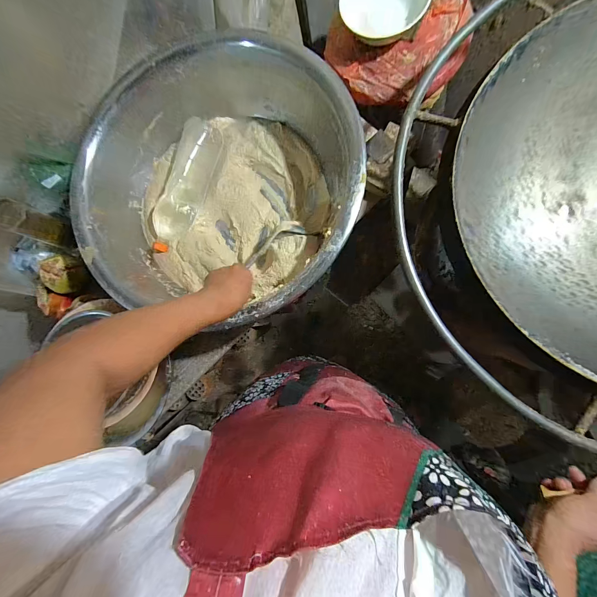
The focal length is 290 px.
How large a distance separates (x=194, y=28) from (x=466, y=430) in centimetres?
139.5

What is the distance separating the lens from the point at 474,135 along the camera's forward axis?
1.512ft

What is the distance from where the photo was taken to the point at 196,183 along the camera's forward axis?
710 mm

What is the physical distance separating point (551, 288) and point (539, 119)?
0.878 feet

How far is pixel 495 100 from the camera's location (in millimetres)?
461

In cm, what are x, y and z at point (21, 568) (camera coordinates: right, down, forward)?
(-11.2, 10.9, 11.5)

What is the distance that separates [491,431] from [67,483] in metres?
1.232

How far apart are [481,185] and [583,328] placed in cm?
25.4

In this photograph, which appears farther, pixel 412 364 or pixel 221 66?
pixel 412 364

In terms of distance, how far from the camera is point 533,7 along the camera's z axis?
0.793m

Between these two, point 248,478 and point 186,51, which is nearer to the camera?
point 248,478

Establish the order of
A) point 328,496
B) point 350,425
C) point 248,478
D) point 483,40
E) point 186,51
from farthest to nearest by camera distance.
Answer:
point 483,40
point 186,51
point 350,425
point 248,478
point 328,496

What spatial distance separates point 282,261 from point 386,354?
84.4 centimetres

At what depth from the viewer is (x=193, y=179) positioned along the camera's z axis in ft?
2.297

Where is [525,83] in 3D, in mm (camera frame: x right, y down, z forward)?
(362, -343, 455)

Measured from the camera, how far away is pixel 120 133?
2.152 ft

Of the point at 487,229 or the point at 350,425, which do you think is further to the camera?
the point at 487,229

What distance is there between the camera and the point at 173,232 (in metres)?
0.701

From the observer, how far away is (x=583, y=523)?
351mm

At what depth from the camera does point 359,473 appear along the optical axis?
0.169 metres

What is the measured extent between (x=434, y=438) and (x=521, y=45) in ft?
3.964

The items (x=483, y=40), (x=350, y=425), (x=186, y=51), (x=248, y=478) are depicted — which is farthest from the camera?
(x=483, y=40)

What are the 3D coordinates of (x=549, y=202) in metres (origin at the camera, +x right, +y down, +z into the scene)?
(0.376, -0.144, 0.428)
